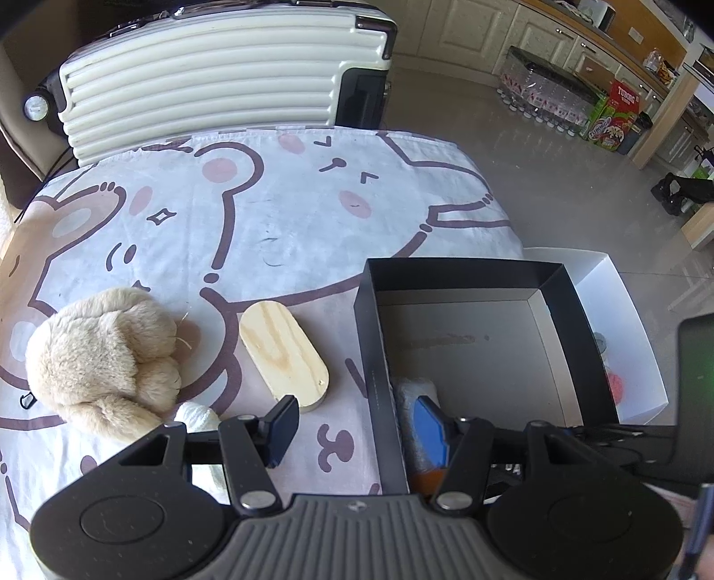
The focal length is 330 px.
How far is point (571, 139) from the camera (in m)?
1.02
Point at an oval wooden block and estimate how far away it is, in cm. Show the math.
Position in the image: (291, 367)
Opposite edges: (259, 371), (308, 339)
Apparent size = √((308 − 259)² + (371 − 339)²) = 59 px
Physical size ≈ 4.4 cm
Distance from the camera = focal length × physical size / apparent size = 330 × 4.4 / 59 = 24.6 cm
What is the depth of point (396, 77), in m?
0.95
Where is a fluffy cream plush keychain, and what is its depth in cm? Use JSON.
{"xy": [100, 363], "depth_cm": 17.7}
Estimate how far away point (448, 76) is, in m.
1.04
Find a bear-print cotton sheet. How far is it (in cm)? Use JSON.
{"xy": [217, 224], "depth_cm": 31.9}
